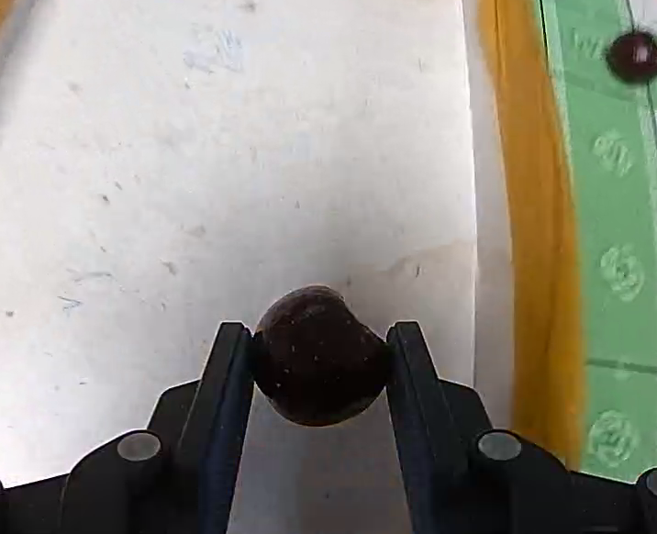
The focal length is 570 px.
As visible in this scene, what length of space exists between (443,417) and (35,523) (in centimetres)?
6.6

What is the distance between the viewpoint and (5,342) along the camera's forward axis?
0.16 meters

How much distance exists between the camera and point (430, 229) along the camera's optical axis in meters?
0.20

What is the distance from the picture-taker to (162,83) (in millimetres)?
196

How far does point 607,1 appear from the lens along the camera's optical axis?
10.66 inches

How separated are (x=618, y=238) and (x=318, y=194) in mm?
125

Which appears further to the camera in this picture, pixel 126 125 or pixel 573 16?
pixel 573 16

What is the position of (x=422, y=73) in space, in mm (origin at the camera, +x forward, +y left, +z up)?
(220, -39, 78)

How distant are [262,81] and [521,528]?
0.598 ft

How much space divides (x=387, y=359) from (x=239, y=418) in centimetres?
3.3

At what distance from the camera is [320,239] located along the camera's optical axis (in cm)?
19.0

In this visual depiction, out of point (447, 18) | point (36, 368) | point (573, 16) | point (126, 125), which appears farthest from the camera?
point (573, 16)

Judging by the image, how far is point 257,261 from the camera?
0.18 metres

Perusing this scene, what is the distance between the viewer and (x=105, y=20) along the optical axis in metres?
0.19

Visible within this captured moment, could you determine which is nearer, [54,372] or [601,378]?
[54,372]

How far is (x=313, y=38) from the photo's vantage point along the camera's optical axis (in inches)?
8.48

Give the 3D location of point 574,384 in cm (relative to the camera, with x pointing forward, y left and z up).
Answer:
(13.8, -6.5, -3.3)
